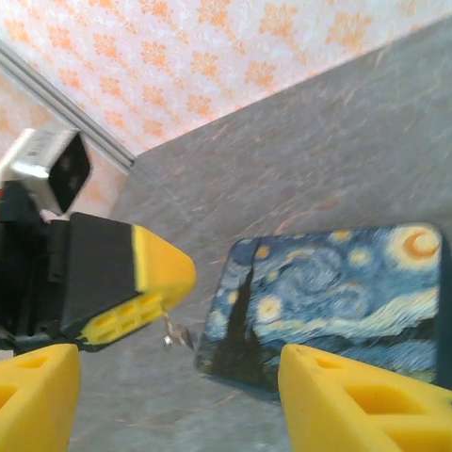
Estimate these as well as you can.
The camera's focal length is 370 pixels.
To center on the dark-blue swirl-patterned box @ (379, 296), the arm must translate right.
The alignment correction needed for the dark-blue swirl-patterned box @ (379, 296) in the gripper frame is 12.6 cm right and 7.0 cm down.
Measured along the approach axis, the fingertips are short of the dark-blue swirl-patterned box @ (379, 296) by 11.9 cm.
